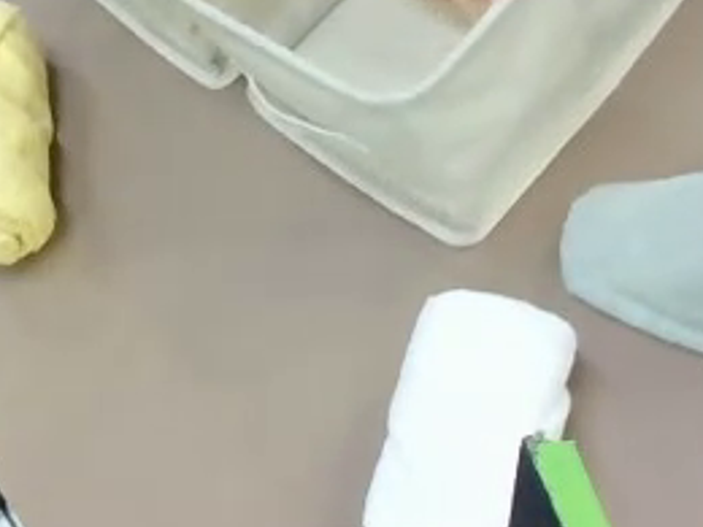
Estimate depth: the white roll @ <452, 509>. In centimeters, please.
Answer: 45.2 cm
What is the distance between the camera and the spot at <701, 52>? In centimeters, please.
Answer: 59.4 cm
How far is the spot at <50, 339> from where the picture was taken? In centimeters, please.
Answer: 66.2 cm
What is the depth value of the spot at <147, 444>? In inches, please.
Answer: 23.7 in
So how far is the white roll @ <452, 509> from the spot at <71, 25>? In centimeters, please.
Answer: 55.2 cm
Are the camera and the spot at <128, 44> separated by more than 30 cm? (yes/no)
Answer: yes
